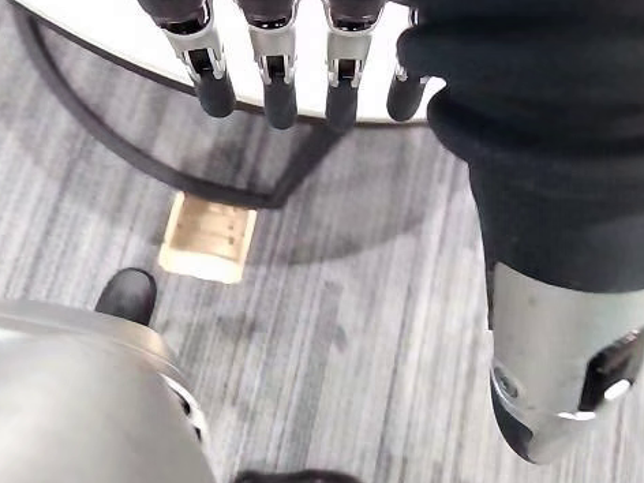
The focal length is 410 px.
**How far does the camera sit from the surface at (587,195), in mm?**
59 mm

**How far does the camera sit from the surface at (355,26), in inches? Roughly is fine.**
5 in

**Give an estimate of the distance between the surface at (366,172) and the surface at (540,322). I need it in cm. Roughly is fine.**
56 cm

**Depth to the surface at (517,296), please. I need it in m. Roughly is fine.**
0.09 m

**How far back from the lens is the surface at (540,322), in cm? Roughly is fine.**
9 cm

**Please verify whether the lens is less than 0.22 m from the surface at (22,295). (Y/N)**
N

